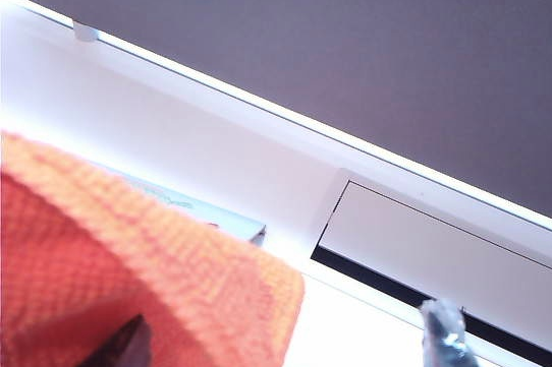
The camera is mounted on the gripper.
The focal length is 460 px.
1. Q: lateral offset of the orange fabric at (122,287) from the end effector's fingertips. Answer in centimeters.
Around 3.1 cm left.
